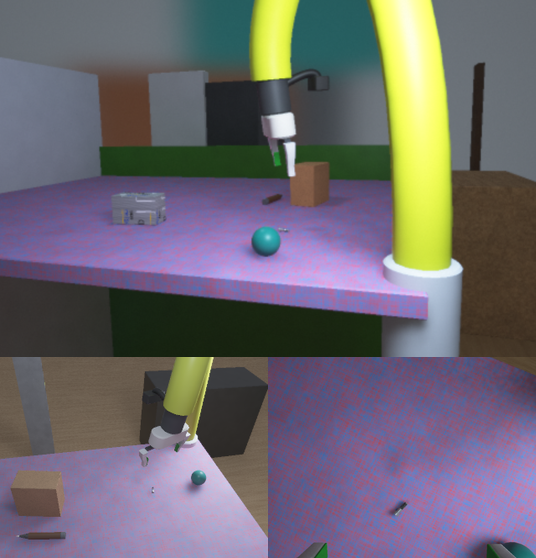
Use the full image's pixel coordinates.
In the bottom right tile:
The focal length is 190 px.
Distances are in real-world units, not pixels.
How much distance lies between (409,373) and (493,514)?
20.3 cm

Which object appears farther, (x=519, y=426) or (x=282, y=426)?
(x=282, y=426)

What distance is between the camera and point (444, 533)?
237 millimetres

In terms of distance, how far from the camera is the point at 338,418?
25.1cm

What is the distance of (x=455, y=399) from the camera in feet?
0.787

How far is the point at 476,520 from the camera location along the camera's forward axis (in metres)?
0.234

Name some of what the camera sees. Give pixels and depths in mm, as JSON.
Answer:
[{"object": "bolt", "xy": [400, 509], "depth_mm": 235}]

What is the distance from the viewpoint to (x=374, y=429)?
0.809 feet

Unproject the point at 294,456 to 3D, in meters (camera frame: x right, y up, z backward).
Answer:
(-0.140, 0.002, -0.254)

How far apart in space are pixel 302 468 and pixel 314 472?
17mm

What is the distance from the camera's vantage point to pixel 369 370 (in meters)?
0.249

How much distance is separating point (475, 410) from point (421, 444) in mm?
77

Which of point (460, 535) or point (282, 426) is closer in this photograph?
point (460, 535)

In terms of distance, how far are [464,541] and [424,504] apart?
0.065 metres

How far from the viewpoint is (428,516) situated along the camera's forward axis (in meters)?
0.239

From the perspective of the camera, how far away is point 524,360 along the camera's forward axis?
3.500 feet

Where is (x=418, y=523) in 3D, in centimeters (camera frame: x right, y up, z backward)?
(2.1, -8.2, -24.0)
